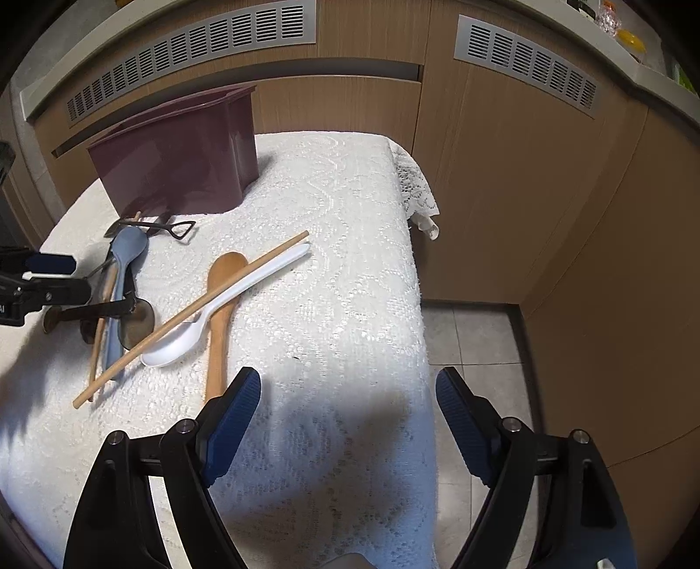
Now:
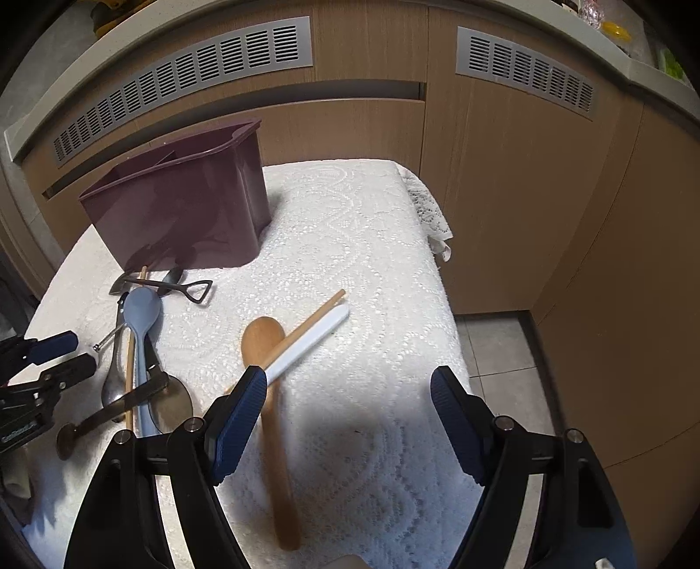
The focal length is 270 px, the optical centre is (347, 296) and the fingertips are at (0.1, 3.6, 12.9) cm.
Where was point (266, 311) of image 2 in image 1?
[237, 248]
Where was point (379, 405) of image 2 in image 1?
[322, 336]
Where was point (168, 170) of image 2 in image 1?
[167, 121]
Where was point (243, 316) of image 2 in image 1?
[215, 252]
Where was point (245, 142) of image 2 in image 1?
[238, 101]
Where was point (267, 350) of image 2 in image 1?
[228, 276]
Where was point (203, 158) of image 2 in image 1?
[198, 111]
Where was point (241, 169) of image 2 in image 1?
[230, 124]
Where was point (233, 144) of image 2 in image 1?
[226, 100]
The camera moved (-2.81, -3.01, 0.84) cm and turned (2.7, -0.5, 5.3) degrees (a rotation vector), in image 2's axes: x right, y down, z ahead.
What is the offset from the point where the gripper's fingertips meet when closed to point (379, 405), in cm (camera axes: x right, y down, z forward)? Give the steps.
In image 1: (322, 336)
Lens distortion: too large to triangulate
Depth ≈ 14.1 cm
Right of the camera ≈ 1.7 cm
Down from the camera ≈ 6.1 cm
Offset = (right, down, depth) − fingertips = (1.7, 6.1, 14.1) − (0.1, 3.6, 12.9) = (1.6, 2.5, 1.2) cm
Between the fingers? no
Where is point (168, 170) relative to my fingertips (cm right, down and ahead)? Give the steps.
In image 1: (167, 121)
Lens distortion: too large to triangulate
Depth ≈ 14.1 cm
Right of the camera ≈ -12.5 cm
Down from the camera ≈ -8.8 cm
Offset = (right, down, depth) − fingertips = (-12.5, -8.8, 14.1) − (0.1, 3.6, 12.9) = (-12.6, -12.4, 1.2) cm
Between the fingers? no
